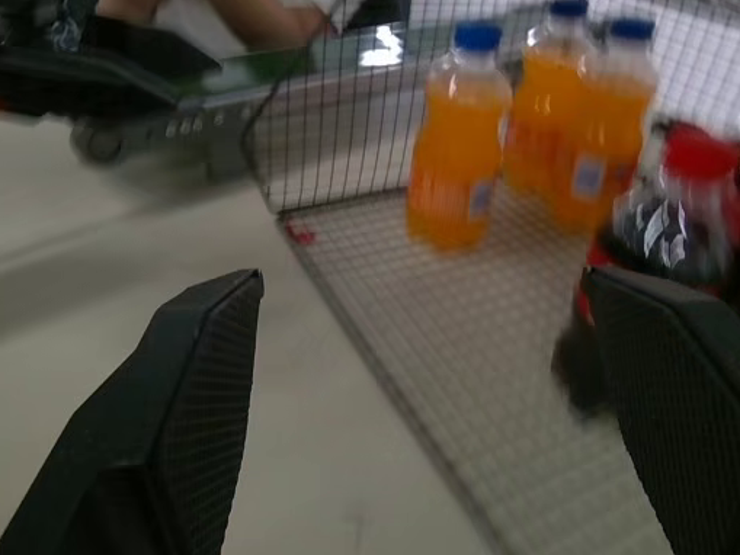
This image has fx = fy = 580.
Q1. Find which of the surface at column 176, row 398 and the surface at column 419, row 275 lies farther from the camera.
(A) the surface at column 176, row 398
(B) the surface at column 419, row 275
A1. (B) the surface at column 419, row 275

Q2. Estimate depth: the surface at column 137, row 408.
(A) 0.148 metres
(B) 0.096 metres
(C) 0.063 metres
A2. (C) 0.063 metres

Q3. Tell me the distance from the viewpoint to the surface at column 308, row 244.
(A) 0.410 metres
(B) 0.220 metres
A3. (A) 0.410 metres

